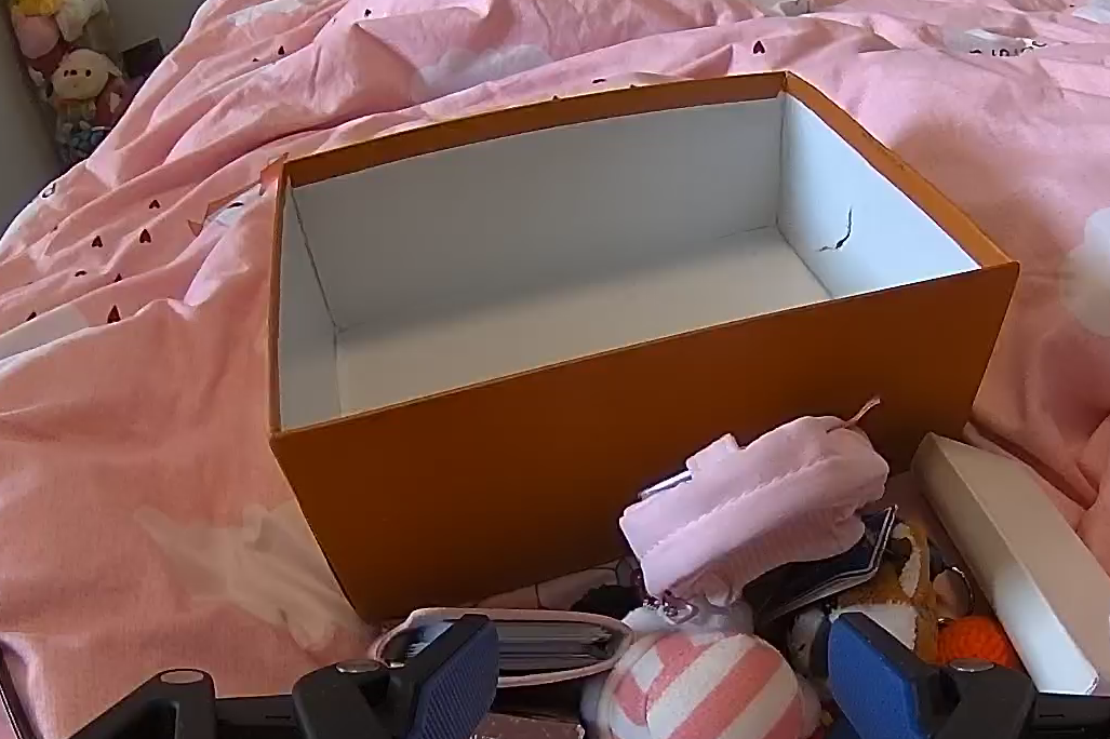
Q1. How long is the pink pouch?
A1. 7.9 centimetres

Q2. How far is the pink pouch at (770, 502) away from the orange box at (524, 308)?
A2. 28.4 centimetres

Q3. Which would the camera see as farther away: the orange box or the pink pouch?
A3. The orange box

